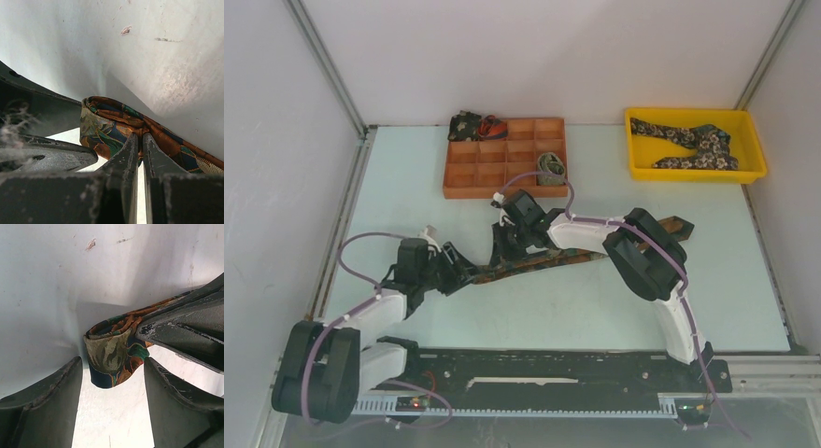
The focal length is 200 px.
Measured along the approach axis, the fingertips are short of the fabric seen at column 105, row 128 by 7 millimetres.
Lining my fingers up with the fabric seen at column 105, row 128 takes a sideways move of 27 millimetres to the left.
